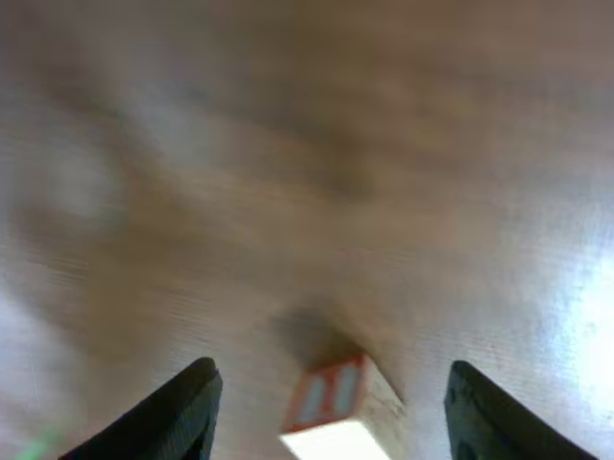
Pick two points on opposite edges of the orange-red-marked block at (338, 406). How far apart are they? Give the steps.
Actual size ≈ 4.3 cm
Edges: (289, 406), (402, 406)
Size in pixels = 402 - 289 = 113 px
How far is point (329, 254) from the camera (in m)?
0.137
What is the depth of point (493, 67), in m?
0.103
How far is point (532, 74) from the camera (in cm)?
10.2
